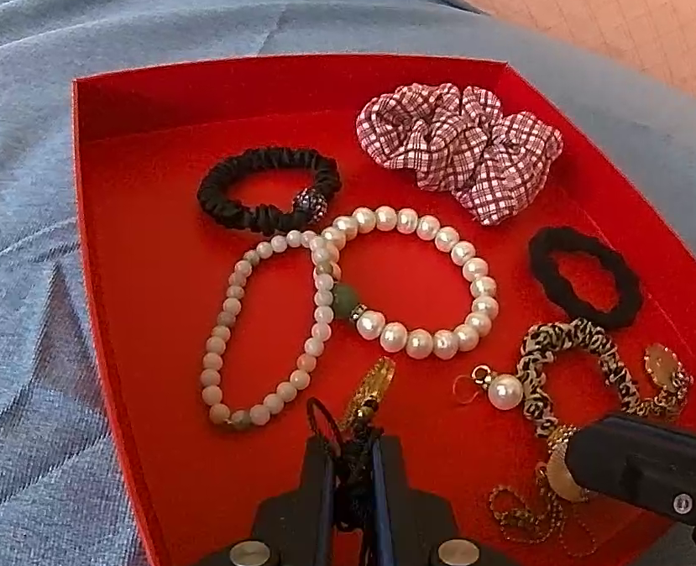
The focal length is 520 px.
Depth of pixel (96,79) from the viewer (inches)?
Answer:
about 7.3 inches
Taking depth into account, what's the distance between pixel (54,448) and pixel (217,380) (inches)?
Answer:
about 2.1 inches
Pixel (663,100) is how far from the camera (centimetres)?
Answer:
about 42.6 centimetres
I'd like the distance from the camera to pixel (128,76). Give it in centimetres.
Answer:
about 19.4 centimetres
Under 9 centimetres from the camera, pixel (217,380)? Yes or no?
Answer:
no
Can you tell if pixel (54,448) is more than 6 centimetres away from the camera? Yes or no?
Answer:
yes
